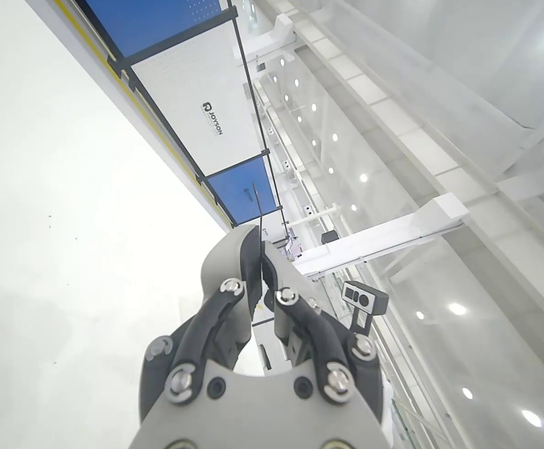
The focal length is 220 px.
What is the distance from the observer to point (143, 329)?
0.24m

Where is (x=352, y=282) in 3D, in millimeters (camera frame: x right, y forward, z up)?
(135, 352, -98)

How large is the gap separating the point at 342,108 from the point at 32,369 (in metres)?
5.61

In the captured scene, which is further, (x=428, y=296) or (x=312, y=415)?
(x=428, y=296)

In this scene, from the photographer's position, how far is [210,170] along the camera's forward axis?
291.9 centimetres

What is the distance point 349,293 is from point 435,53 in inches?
163.47

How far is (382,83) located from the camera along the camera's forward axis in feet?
12.89

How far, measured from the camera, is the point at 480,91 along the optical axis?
265.6cm

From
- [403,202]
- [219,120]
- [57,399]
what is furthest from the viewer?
[403,202]

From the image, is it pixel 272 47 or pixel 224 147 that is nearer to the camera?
pixel 224 147

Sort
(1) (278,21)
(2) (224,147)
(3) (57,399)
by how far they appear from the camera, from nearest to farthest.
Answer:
(3) (57,399) → (2) (224,147) → (1) (278,21)

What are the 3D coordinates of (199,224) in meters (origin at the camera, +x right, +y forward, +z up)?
(-0.210, 0.595, -0.002)

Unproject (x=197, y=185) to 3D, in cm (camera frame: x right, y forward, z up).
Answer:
(-109.5, 304.7, 56.6)

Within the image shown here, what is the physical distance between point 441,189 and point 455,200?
352 millimetres

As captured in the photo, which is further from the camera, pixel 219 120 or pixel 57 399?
pixel 219 120

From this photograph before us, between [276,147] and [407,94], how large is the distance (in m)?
3.29

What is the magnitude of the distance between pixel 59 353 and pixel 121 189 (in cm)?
23.1

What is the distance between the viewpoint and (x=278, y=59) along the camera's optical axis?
6033mm

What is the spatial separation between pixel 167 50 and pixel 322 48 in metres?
4.09

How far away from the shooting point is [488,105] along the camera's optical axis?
2.62 meters

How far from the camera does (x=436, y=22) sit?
2.83m

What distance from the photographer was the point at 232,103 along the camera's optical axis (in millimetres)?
2257

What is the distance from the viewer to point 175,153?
2.50m
